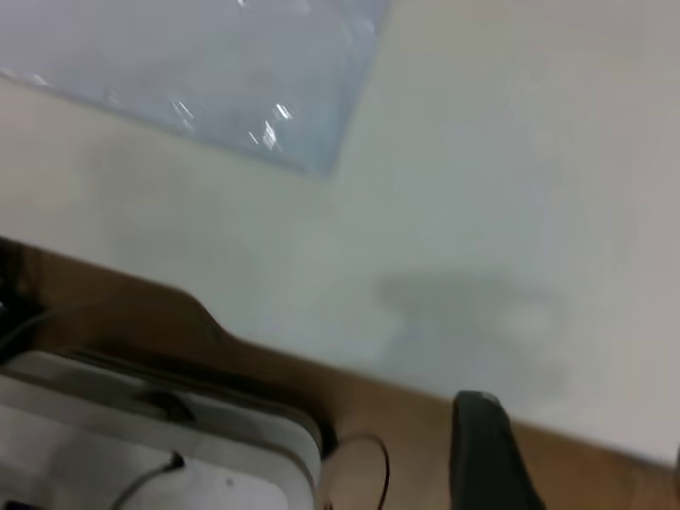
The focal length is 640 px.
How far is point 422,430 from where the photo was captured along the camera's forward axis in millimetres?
1444

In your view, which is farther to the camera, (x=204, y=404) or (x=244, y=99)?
(x=204, y=404)

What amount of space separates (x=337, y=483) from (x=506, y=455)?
4.705 feet

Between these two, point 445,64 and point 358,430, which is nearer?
point 445,64

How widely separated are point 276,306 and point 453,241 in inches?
5.85

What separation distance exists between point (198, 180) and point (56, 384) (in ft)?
1.976

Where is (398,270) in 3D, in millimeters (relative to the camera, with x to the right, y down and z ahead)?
(51, 8, 510)

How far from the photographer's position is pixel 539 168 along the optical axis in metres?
0.506

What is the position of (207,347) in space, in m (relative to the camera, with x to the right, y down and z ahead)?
(-0.285, 0.197, 1.456)

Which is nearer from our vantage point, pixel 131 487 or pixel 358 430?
pixel 131 487

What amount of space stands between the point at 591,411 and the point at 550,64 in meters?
0.272

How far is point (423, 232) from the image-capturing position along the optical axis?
510 millimetres

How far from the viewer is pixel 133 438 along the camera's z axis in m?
0.841

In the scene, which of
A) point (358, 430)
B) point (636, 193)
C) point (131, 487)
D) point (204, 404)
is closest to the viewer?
point (636, 193)

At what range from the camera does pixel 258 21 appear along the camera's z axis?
51.0 centimetres

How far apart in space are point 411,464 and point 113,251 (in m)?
1.099

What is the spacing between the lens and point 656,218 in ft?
1.650

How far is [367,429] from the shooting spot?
144.6cm

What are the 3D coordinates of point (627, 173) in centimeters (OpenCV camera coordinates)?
(22.6, -6.7, 50.3)

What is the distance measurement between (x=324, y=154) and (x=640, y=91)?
24.7 centimetres

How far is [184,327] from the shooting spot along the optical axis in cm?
145.9

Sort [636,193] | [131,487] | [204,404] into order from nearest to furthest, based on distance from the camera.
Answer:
[636,193]
[131,487]
[204,404]

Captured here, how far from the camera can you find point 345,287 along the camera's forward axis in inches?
20.14
